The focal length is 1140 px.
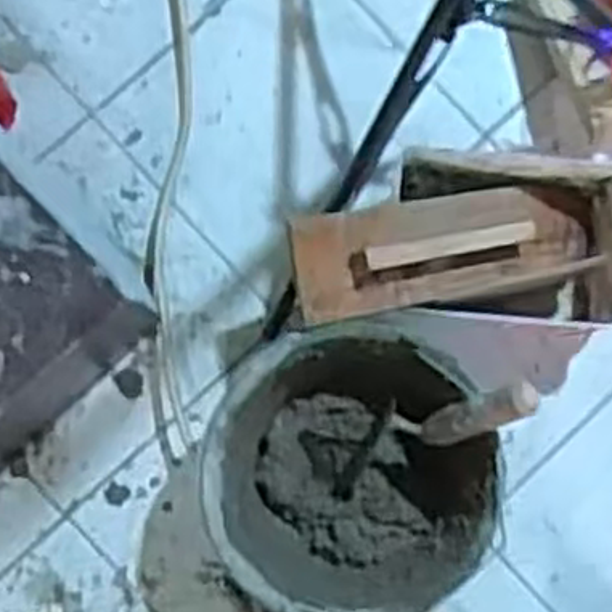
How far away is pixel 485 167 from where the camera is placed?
1150 millimetres

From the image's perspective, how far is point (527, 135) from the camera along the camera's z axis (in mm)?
1240

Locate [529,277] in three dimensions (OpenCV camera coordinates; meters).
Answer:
(0.231, -0.030, 1.164)

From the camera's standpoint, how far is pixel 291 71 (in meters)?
1.263

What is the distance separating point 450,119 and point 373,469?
15.63 inches

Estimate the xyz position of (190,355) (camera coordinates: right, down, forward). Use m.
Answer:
(-0.121, 0.053, 1.225)

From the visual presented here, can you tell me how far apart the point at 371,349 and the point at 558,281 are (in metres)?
0.247

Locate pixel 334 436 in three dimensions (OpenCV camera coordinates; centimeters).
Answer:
(3.0, 13.2, 115.3)

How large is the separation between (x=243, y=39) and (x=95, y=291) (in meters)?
0.384

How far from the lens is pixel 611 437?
1.206 m

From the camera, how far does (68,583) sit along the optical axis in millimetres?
1201

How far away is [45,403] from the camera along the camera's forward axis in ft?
3.965

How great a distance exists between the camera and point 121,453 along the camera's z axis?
1222 millimetres

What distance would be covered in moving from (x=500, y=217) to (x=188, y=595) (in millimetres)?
510

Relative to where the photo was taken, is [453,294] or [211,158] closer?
[453,294]

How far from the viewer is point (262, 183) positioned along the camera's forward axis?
1.249 m

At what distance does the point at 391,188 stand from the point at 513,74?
214 mm

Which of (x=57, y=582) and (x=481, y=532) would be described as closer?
(x=481, y=532)

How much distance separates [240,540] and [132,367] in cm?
27.3

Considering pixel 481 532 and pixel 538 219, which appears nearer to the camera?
pixel 481 532

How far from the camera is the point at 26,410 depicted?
1.207 meters
